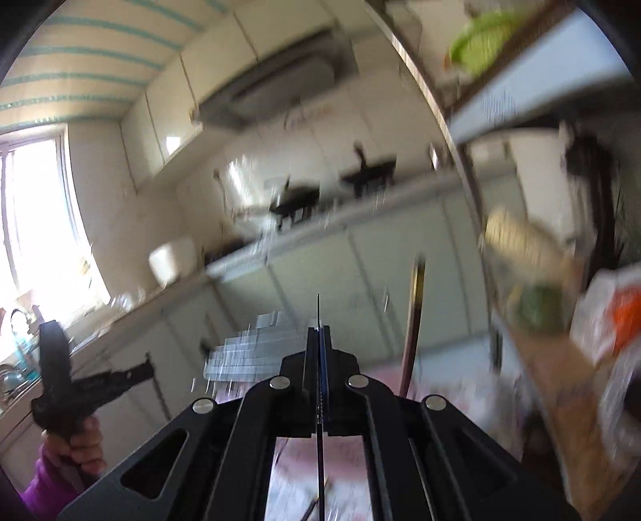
### Guess how far the spot at pixel 514,340 is from the lens. Measure in m.
0.32

### distance from camera to the spot at pixel 344,130, in m?
1.31

### Compare the depth of the spot at pixel 352,276 and the spot at pixel 350,116; which is closer to the camera?
spot at pixel 352,276

### Give me the range from the camera to the spot at pixel 289,96. Measure in m.
1.21

### As seen in the photo, which lies farther from the camera: the spot at pixel 154,202 or the spot at pixel 396,135?
spot at pixel 154,202

### Can you estimate how far the spot at pixel 396,135 is from the spot at pixel 514,340, in m?
1.30

### Tell me how far it is between the spot at pixel 352,276 and the spot at pixel 344,130. Measure in m.
0.92

